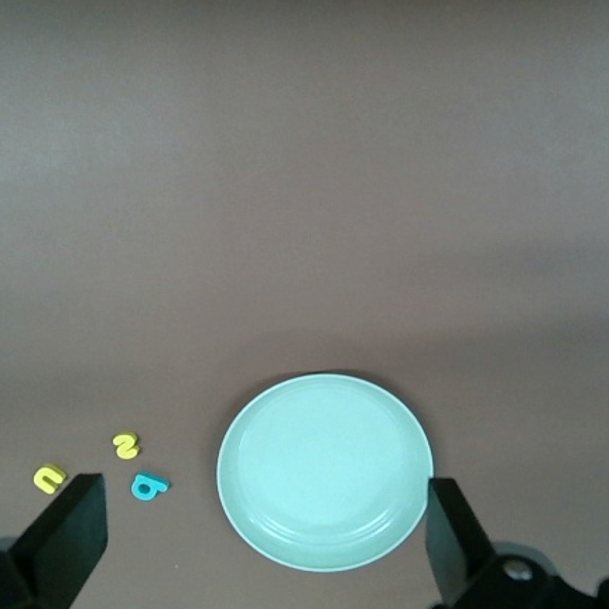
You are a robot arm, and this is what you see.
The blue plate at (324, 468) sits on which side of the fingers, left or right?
My answer: right.
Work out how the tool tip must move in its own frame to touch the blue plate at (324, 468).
You'd move 30 mm right, 149 mm down and 340 mm forward.
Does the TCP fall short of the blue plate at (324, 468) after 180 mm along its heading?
yes
